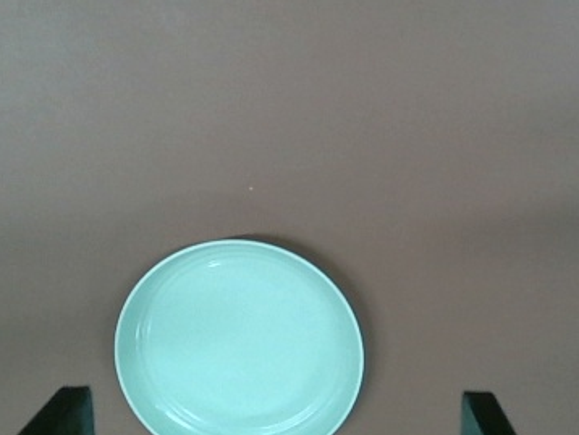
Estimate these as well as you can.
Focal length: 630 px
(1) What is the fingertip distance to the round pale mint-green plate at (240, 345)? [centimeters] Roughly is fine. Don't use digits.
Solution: thirty-six centimetres
